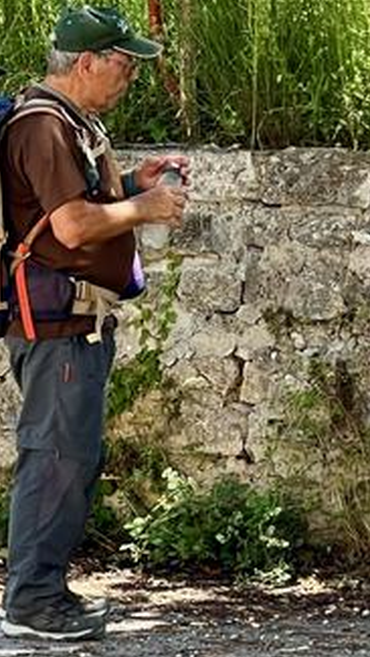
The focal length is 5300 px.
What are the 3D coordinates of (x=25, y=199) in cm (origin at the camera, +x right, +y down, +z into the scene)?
(-47, -38, 1547)

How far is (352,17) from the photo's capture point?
18450 mm

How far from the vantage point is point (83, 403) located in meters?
15.5

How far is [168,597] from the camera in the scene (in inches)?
669

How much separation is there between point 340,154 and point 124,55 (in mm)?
2282

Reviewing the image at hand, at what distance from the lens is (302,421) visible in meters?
17.7

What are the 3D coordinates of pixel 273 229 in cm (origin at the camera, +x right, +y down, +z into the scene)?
(30, -33, 1785)

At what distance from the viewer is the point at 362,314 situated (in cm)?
1762

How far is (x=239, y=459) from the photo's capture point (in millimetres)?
18012

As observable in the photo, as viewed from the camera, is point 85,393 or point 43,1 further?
point 43,1

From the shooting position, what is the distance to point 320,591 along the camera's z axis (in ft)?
56.0

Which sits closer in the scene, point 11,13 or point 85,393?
point 85,393

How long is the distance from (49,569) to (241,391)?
8.08 ft

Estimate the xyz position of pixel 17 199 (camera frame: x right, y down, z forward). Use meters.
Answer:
(-0.49, -0.38, 15.49)

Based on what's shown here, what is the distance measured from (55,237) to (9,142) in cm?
32

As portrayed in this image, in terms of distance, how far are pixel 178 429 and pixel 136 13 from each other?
192 centimetres

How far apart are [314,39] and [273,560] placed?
6.60 ft

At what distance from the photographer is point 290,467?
17780 millimetres

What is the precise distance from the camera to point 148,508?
18.2 meters

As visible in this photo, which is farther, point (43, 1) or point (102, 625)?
point (43, 1)

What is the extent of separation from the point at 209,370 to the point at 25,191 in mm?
2744
